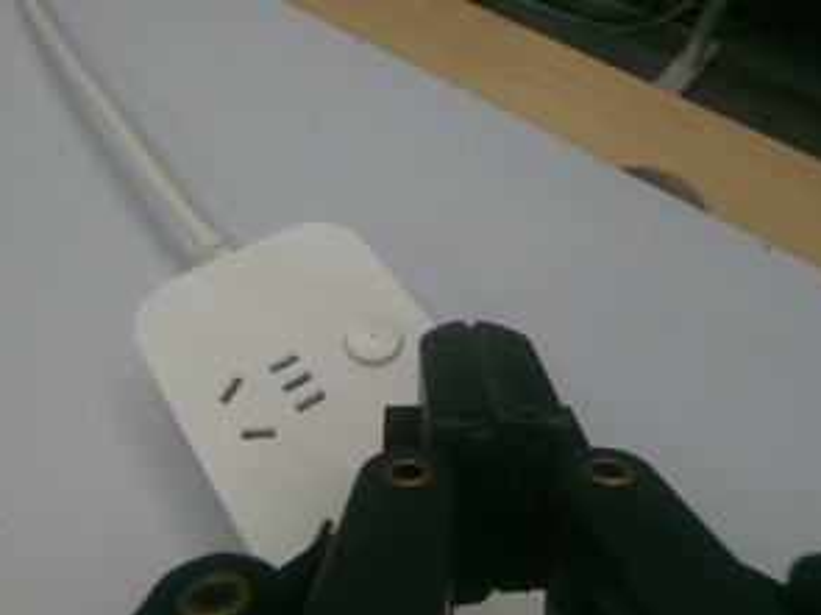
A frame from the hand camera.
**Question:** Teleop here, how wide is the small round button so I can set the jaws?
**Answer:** The small round button measures 1.4 cm across.

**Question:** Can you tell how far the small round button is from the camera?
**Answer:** In camera coordinates, the small round button has a depth of 15.4 cm.

